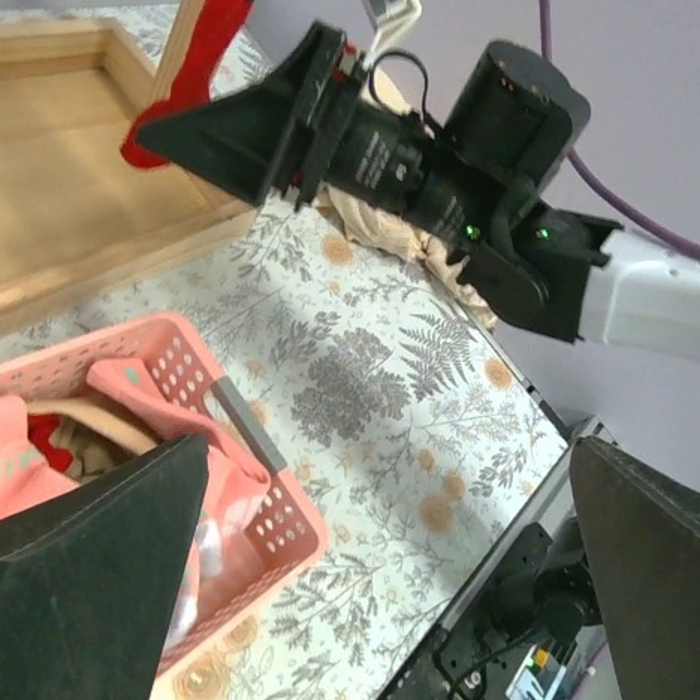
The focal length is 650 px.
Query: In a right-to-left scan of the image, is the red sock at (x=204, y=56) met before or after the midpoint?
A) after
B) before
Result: A
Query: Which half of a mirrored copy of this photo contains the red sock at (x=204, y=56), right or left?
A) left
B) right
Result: B
